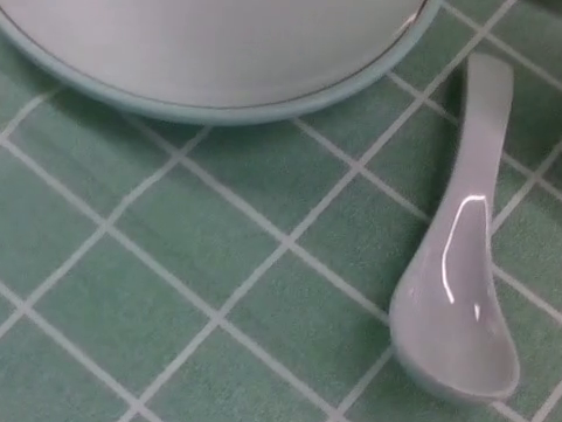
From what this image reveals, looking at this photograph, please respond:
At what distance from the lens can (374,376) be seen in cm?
34.2

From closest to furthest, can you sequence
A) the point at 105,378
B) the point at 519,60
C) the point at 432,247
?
the point at 105,378 → the point at 432,247 → the point at 519,60

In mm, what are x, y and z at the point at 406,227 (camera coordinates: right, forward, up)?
(42, 370, -6)

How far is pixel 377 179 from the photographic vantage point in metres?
0.377

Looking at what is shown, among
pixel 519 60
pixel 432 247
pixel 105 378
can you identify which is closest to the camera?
pixel 105 378

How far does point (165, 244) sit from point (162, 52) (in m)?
0.069

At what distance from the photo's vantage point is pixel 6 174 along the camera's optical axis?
34.9 cm

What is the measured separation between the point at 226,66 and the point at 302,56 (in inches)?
1.09

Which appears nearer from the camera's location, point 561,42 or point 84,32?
point 84,32

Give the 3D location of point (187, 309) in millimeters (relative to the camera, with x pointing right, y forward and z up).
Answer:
(-30, 340, -32)

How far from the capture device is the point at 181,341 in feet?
1.096

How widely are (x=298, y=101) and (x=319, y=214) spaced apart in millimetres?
39

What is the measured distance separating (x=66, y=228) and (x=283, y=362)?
84 mm

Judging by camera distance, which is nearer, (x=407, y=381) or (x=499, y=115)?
(x=407, y=381)

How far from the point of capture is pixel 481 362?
34.0 cm

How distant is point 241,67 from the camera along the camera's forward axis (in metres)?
0.372

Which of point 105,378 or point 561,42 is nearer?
point 105,378

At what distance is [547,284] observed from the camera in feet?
1.215

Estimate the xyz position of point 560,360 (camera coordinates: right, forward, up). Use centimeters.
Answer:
(9.0, 35.8, -4.9)

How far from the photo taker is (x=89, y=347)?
0.327 m

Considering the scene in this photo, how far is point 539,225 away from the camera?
1.250ft

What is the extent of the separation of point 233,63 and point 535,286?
12.7 cm
